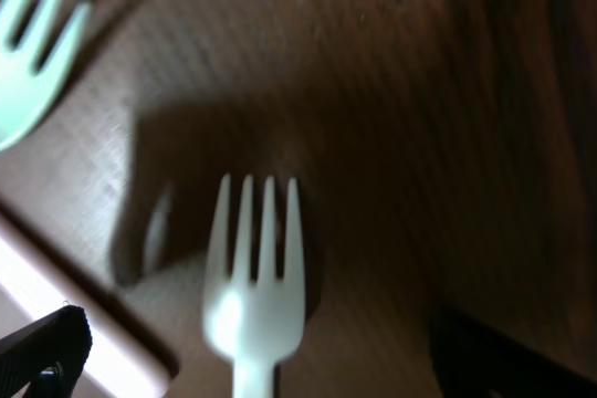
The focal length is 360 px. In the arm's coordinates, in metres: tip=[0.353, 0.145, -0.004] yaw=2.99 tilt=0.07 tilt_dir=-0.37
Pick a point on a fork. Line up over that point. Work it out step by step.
Fork: at (253, 309)
Spot straight below the gripper: (248, 326)
Gap right in the image ≈ 0.002 m
Gap up in the image ≈ 0.007 m
Image right, in the arm's axes = (cos(yaw), sin(yaw)) = (cos(2.99), sin(2.99)) = (-0.989, 0.151)
Image up, in the arm's axes = (-sin(yaw), cos(yaw)) = (-0.151, -0.989)
Move = gap right · image right + gap up · image up = 0.002 · (-0.989, 0.151) + 0.007 · (-0.151, -0.989) = (-0.003, -0.007) m
New position = tip + move = (0.353, 0.145) + (-0.003, -0.007) = (0.350, 0.138) m
Distance to move = √((-0.003)² + (-0.007)²) = 0.008 m
Lined up to begin with (within 0.02 m)? 0.008 < 0.02, so yes
